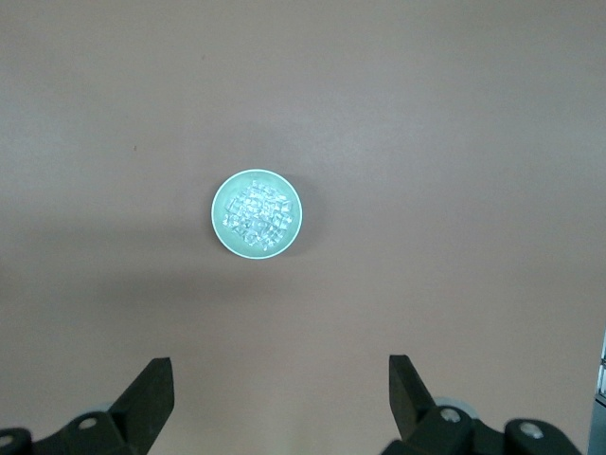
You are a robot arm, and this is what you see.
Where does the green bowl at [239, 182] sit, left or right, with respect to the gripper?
left

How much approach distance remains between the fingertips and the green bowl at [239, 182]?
around 414mm

